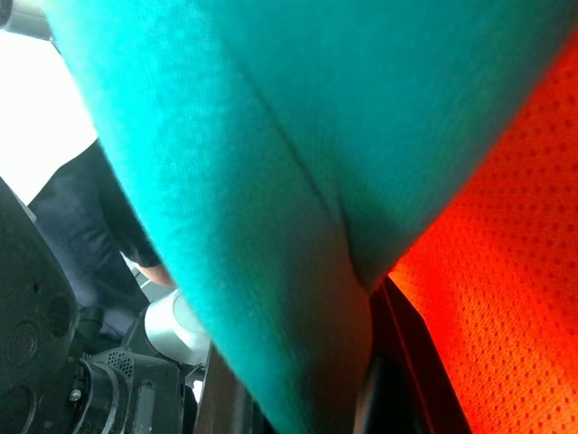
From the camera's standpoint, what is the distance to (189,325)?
346 millimetres

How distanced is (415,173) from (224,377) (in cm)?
4.5

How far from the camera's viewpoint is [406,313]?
6.7 centimetres

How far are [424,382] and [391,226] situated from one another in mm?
27

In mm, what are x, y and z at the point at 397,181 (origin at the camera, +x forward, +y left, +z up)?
(56, -18, 6)

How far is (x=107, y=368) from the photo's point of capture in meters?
0.28

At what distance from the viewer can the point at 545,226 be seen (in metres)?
0.09

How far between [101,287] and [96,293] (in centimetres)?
1.7

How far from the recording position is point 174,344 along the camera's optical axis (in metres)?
0.35

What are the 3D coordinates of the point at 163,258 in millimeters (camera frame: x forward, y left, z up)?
(57, 19, -7)

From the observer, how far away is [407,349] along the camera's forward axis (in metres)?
0.06

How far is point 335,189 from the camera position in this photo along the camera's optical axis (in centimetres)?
5.6

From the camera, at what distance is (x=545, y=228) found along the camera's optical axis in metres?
0.09

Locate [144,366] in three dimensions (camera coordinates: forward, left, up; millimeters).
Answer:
(302, 119, -128)

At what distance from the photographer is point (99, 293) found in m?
0.64

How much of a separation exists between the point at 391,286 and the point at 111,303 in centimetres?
68.9
